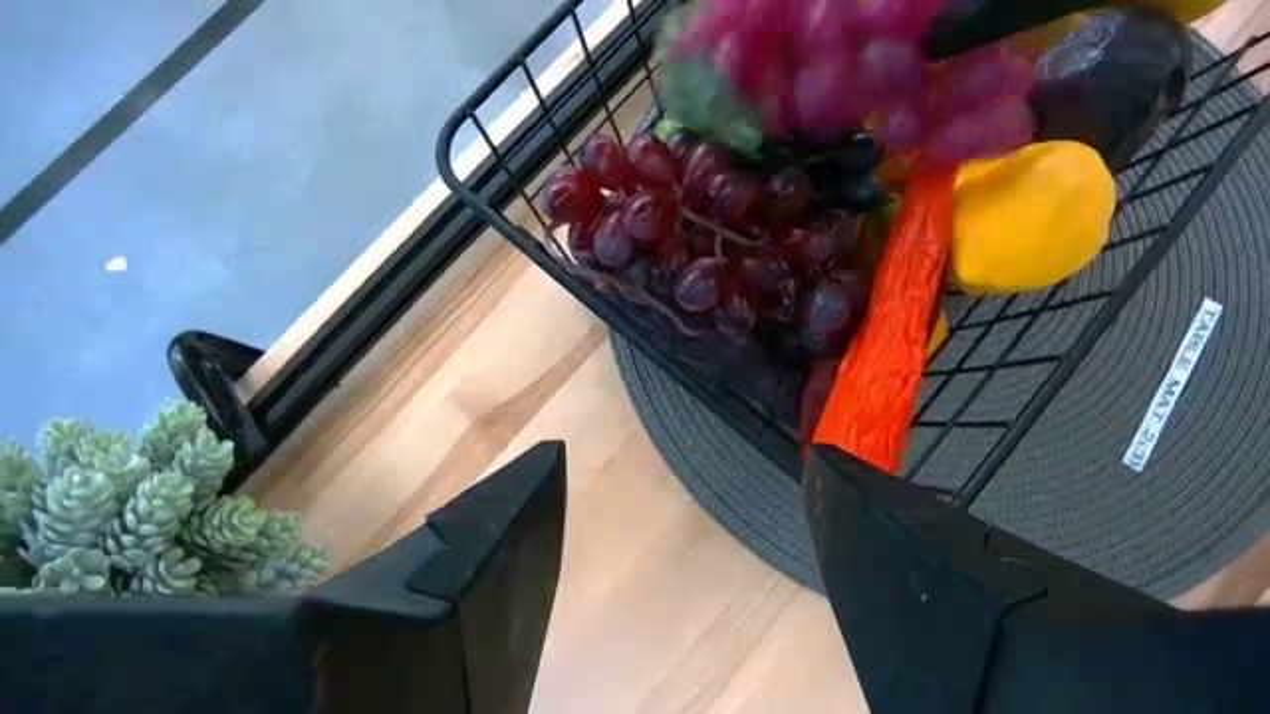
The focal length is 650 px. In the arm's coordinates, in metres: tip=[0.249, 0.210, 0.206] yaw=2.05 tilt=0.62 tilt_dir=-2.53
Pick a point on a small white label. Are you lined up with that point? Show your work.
Small white label: pixel (1211, 310)
Spot straight below the gripper: (703, 514)
Gap right in the picture ≈ 0.253 m
Gap up in the picture ≈ 0.097 m
Picture right, in the arm's axes = (cos(yaw), sin(yaw)) = (cos(2.05), sin(2.05)) = (-0.461, 0.887)
Picture up, in the arm's axes = (-sin(yaw), cos(yaw)) = (-0.887, -0.461)
Move = gap right × picture right + gap up × picture up = 0.253 × (-0.461, 0.887) + 0.097 × (-0.887, -0.461) = (-0.203, 0.180) m
Goal = tip + move = (0.249, 0.210) + (-0.203, 0.180) = (0.046, 0.390) m
Length of the move = √((-0.203)² + 0.180²) = 0.271 m
Lined up (within 0.02 m)? 0.271 ≥ 0.02, so no
